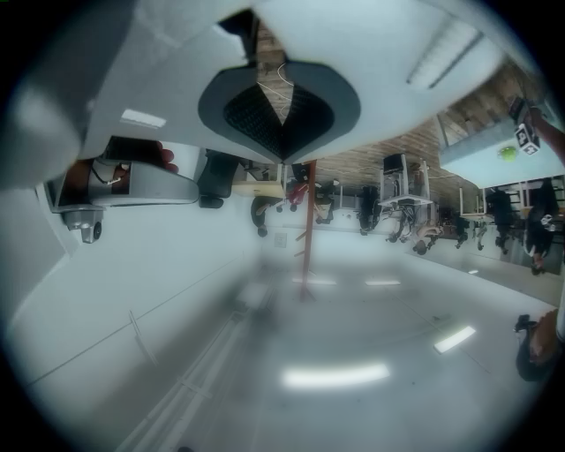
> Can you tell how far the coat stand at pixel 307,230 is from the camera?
about 70 cm
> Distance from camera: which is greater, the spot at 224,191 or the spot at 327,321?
the spot at 327,321
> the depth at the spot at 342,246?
about 477 cm
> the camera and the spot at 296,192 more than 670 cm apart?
no
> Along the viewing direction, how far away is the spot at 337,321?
about 265 cm
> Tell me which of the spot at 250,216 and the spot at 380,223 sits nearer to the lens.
the spot at 250,216
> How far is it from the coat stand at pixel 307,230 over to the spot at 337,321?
about 318 cm
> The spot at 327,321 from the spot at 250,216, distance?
about 335 cm
